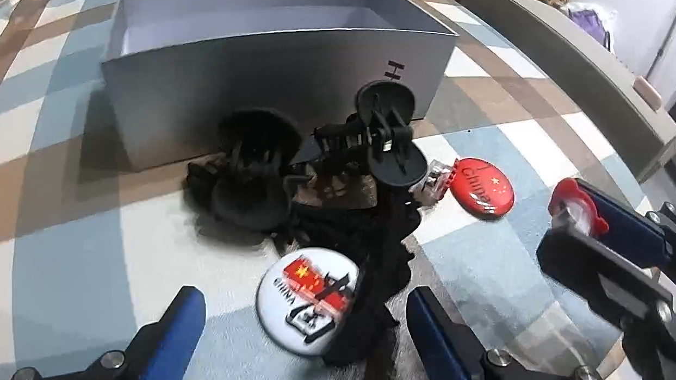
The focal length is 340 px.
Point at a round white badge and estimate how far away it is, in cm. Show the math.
Location: (309, 304)
Edges: (284, 349), (324, 248)
Size in the image = √((324 − 284)² + (349 − 248)²) = 109 px
True size ≈ 4.2 cm
Distance from the camera = focal length × true size / size in the image = 340 × 4.2 / 109 = 13.1 cm
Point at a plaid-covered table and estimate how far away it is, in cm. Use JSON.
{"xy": [49, 271], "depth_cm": 11.6}
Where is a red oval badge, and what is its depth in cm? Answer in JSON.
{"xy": [482, 188], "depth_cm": 16.9}
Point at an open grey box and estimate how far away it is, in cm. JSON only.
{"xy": [249, 91], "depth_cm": 14.4}
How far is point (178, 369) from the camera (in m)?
0.08
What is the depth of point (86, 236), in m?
0.13
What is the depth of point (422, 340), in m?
0.10
